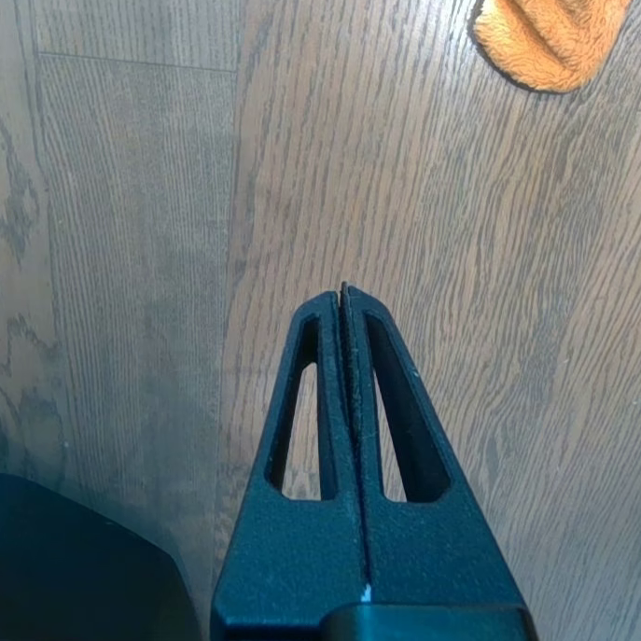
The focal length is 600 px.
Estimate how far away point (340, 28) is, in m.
0.36
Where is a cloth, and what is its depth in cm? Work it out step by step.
Pixel: (544, 34)
Edges: (480, 43), (613, 43)
Size in the image = 613 - 480 = 133 px
Actual size ~ 7.0 cm
Depth = focal length * actual size / size in the image = 600 * 7.0 / 133 = 31.6 cm
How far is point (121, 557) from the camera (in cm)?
46.8
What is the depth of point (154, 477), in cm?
51.9
